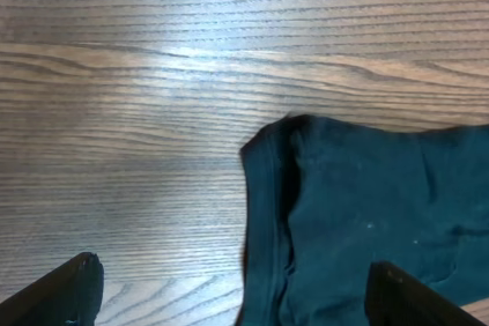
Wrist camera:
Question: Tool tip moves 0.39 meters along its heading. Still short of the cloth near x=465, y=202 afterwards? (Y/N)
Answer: N

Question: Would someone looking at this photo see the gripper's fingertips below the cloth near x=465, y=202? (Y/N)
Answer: Y

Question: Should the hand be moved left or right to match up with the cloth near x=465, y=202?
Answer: right

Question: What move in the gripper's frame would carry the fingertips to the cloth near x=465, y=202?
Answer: right 0.187 meters, down 0.108 meters, forward 0.182 meters

